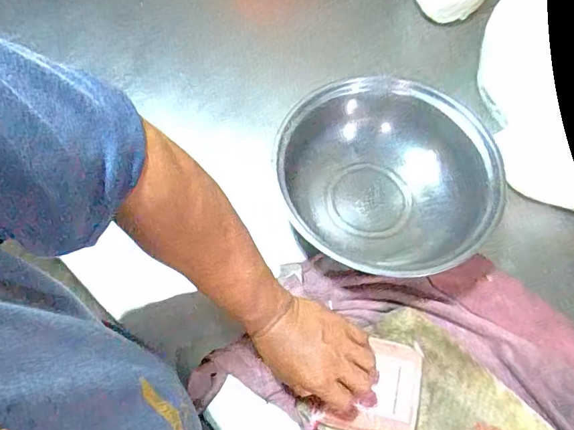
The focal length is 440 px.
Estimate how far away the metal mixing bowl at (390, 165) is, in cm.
58.0
